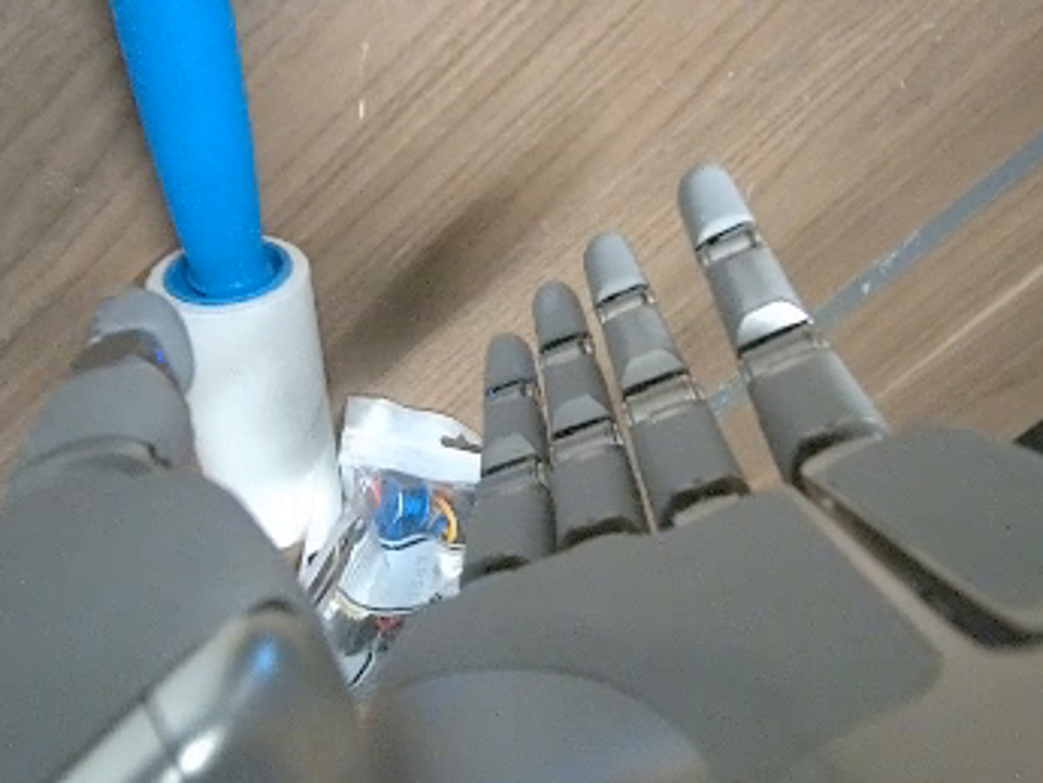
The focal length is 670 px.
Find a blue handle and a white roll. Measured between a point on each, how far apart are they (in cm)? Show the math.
Blue handle: at (188, 49), depth: about 17.1 cm
White roll: at (261, 406), depth: about 22.1 cm
Difference across the image: about 8.6 cm
Depth difference = 22.1 - 17.1 = 5.0 cm
Straight-line distance = sqrt(difference across the image^2 + depth difference^2) = sqrt(8.6^2 + 5.0^2) = 9.9 cm
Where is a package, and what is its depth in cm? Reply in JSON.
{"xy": [382, 569], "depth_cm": 29.5}
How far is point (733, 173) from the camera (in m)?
0.296
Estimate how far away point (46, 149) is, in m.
0.203
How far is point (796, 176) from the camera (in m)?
0.309
